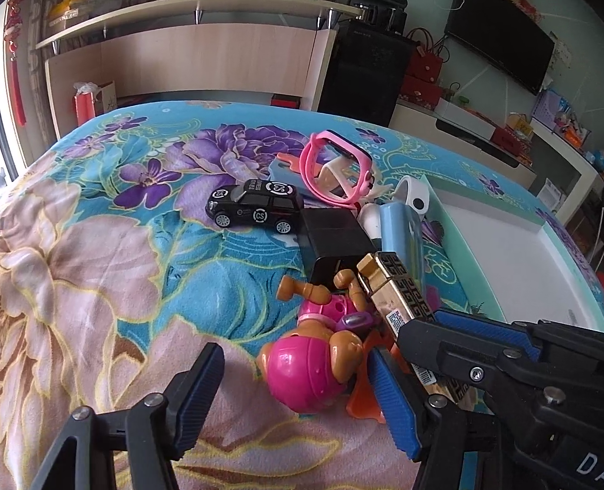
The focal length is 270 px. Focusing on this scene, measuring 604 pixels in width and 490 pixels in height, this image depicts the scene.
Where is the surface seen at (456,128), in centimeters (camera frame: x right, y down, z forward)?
(89.1, -70.6, 126.1)

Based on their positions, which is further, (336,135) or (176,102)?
(176,102)

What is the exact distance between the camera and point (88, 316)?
114 mm

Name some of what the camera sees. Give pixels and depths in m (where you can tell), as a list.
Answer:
- pink watch (334, 170): 0.195 m
- dark television (502, 31)
- bed (71, 274): 0.127 m
- black toy car (256, 207): 0.184 m

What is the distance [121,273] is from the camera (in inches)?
5.46

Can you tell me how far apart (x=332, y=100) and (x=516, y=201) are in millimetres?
1031

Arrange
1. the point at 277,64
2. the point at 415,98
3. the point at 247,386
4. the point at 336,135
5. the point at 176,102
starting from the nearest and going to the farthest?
the point at 247,386 → the point at 336,135 → the point at 176,102 → the point at 277,64 → the point at 415,98

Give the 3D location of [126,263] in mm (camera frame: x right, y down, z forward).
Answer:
(-112, 9, 145)

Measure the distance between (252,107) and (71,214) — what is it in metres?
0.33

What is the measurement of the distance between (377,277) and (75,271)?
0.607ft

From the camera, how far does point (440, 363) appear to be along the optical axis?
0.08m

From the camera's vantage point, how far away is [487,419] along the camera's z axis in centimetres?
5.7

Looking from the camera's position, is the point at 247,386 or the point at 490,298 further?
the point at 490,298

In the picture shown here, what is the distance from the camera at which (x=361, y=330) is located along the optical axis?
0.389 feet

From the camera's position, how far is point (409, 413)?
0.215 feet

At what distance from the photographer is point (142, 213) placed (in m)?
0.18

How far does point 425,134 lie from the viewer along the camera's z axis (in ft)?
4.23

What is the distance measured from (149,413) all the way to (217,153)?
255 mm
